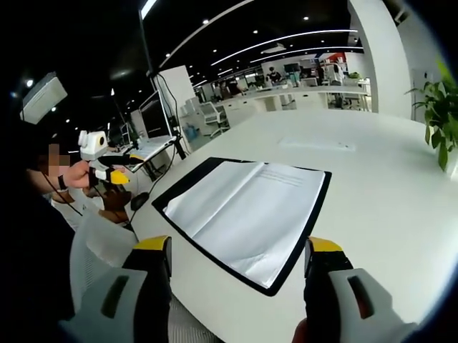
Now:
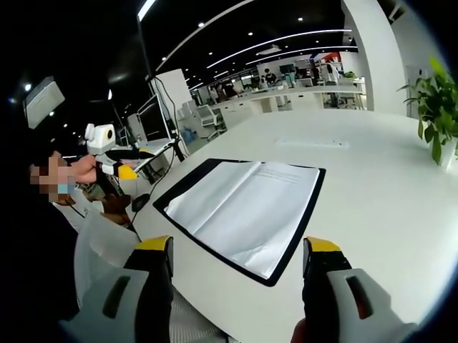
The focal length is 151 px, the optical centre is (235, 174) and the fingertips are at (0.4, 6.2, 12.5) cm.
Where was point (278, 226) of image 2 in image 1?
[280, 233]
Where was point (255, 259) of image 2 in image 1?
[256, 267]
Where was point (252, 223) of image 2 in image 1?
[254, 228]
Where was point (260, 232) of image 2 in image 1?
[262, 238]
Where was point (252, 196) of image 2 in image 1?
[255, 199]
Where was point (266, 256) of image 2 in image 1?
[267, 265]
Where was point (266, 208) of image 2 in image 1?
[269, 212]
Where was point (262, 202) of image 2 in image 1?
[264, 206]
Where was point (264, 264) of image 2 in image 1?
[265, 273]
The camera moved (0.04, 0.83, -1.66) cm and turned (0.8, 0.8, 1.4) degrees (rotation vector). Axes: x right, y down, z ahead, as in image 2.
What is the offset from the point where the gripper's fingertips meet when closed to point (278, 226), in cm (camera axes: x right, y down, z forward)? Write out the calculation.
In image 1: (280, 233)
Lens distortion: small
Corrected for the turn = (280, 233) rotated by (-0.8, -0.8, -1.4) degrees = (279, 234)
Disparity in y = 234 - 226 = 8 px, too small to triangulate
Depth by eye ≈ 25.5 cm
Right of the camera ≈ 7.8 cm
Down from the camera ≈ 9.5 cm
From the fingertips = (right, down, depth) - fingertips = (7.8, 9.5, 25.5) - (0.4, 6.2, 12.5) = (7.4, 3.3, 13.0) cm
Between the fingers? no
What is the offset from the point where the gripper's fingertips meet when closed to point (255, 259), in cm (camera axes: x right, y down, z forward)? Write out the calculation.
In image 1: (256, 267)
Lens distortion: too large to triangulate
Depth by eye ≈ 21.0 cm
Right of the camera ≈ 3.2 cm
Down from the camera ≈ 13.3 cm
From the fingertips = (right, down, depth) - fingertips = (3.2, 13.3, 21.0) - (0.4, 6.2, 12.5) = (2.8, 7.1, 8.5) cm
Between the fingers? no
